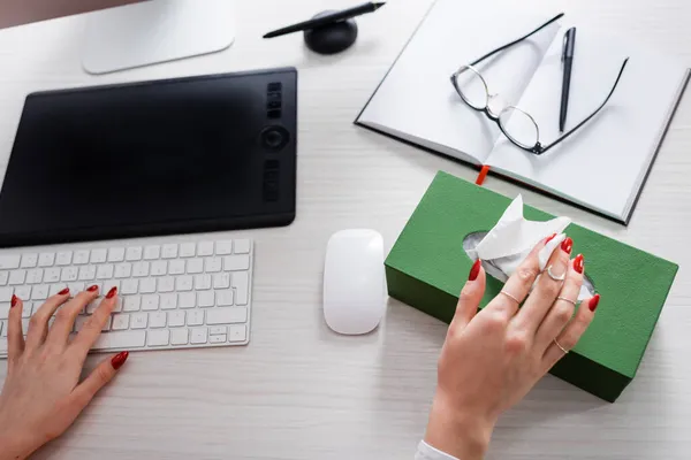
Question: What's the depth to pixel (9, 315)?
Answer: 39.1in

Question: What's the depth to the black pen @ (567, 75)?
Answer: 41.2in

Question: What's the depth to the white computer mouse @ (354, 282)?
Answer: 38.2in

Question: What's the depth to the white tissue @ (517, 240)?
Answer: 35.4in

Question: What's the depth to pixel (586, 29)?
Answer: 42.9in

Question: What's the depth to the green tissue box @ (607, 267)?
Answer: 35.6in

